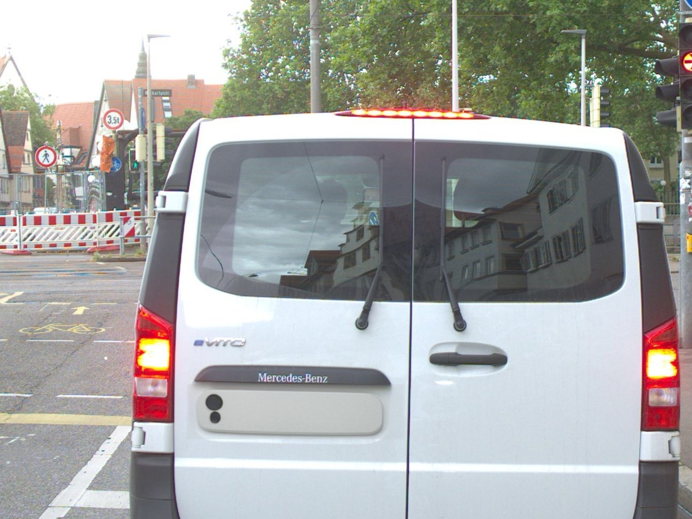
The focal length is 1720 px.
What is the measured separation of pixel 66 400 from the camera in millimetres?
13290

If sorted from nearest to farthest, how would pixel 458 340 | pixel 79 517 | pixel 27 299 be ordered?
pixel 458 340
pixel 79 517
pixel 27 299

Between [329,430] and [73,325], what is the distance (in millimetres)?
15051

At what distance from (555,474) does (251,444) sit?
97 cm

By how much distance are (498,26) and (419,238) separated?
140ft

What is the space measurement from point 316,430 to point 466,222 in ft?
2.66

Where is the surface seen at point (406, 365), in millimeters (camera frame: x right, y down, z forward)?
(190, 331, 5416)

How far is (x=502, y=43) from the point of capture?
50.2 meters

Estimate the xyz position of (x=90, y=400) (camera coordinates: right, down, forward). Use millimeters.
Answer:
(-1977, 1084, 13324)

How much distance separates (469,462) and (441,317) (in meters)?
0.46

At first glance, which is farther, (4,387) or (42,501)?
(4,387)

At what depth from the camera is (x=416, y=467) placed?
546 cm

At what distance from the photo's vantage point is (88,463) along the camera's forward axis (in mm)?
10457

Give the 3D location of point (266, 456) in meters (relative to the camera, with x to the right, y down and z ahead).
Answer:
(-0.25, 0.62, 5.45)

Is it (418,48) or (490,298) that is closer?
(490,298)

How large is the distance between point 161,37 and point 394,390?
35512mm

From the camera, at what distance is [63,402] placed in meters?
13.1

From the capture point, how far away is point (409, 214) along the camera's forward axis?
5481 mm

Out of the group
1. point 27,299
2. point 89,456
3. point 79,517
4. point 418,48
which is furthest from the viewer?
point 418,48

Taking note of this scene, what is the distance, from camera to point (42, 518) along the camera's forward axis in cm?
856

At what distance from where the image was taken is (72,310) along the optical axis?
22.4 m

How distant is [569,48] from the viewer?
51.4 metres
